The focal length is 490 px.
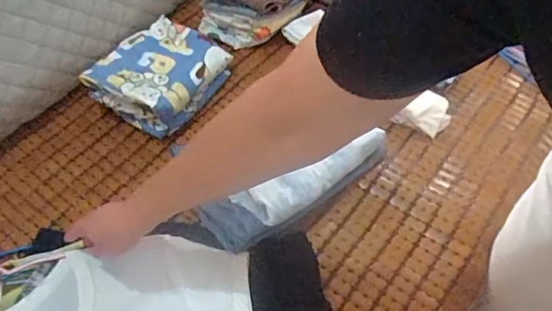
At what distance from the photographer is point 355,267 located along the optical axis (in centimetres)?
68.1

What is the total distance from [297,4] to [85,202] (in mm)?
539

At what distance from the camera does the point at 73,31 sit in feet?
2.57

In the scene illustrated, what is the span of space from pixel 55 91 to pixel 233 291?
0.46 metres

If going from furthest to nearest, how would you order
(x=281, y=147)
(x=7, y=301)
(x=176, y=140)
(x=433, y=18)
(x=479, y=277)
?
1. (x=176, y=140)
2. (x=479, y=277)
3. (x=7, y=301)
4. (x=281, y=147)
5. (x=433, y=18)

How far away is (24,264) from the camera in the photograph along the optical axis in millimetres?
619

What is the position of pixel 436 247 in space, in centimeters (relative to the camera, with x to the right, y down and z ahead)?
(22.3, 12.8, 69.2)

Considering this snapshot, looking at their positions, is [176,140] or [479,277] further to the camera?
[176,140]

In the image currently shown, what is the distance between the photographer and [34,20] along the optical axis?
0.72 m

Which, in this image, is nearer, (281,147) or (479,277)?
(281,147)

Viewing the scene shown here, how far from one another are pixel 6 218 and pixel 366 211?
20.93 inches

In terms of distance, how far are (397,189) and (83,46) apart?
22.07 inches

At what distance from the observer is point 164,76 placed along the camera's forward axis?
78.3cm

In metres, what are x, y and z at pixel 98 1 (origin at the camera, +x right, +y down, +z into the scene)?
(-0.300, -0.259, 0.807)

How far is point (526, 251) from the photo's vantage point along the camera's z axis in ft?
2.02

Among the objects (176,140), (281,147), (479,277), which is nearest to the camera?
(281,147)

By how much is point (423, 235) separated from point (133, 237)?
405 mm

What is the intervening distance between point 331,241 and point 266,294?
5.02 inches

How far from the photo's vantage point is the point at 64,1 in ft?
2.49

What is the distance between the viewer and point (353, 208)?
73.5 centimetres

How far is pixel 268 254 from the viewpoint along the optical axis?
66.7cm

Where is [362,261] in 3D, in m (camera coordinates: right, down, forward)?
(0.120, 0.148, 0.686)

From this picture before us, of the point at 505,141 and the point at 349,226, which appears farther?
the point at 505,141
